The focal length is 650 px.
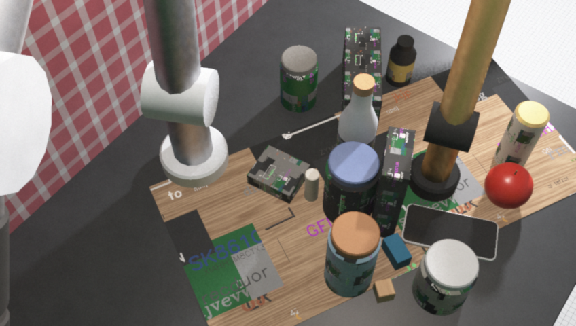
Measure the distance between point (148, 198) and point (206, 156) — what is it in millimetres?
122

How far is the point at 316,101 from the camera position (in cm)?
119.8

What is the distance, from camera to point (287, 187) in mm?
1063

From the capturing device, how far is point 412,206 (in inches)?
41.87

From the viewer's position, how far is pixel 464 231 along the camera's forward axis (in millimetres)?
1039

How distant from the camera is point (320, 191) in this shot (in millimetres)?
1089

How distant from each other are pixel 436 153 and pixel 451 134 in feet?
0.205

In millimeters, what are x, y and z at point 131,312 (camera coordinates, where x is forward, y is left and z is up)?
(976, 236, -224)

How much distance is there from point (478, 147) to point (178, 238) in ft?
1.775

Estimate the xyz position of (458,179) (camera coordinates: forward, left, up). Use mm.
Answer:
(1064, -280, -27)

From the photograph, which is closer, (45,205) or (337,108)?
(45,205)

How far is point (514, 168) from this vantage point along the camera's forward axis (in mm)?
1033

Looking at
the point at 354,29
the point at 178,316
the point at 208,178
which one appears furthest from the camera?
the point at 354,29

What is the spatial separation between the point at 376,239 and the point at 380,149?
29.3cm

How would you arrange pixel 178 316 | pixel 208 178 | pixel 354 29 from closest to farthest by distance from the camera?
pixel 178 316 → pixel 208 178 → pixel 354 29

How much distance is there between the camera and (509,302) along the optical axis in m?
0.983

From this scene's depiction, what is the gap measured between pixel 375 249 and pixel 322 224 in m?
0.188

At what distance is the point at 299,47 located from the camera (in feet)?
3.661

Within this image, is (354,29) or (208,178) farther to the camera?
(354,29)

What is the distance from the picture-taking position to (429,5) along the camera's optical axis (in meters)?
2.253

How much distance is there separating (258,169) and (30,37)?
0.409m

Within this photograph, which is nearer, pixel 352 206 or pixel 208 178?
pixel 352 206

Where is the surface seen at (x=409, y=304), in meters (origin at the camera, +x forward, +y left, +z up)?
(0.981, -0.185, -0.214)
